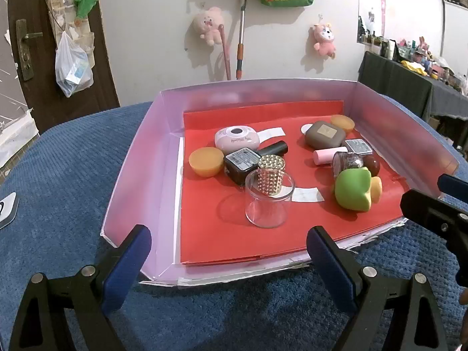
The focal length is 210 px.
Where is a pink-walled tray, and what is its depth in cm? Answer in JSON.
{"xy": [149, 144], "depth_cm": 19.4}
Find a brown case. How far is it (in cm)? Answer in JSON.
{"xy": [325, 134], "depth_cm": 23.7}
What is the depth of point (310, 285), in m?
0.124
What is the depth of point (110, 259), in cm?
7.4
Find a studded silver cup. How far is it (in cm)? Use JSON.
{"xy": [271, 171], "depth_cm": 17.7}
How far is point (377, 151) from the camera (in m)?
0.232
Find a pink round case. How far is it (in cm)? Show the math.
Pixel: (236, 138)
Endpoints: (214, 143), (258, 135)
Span in pixels = √((258 − 214)² + (143 − 135)²) = 45 px
Physical span ≈ 5.1 cm
Distance = focal length × physical span / span in pixels = 210 × 5.1 / 45 = 23.8 cm
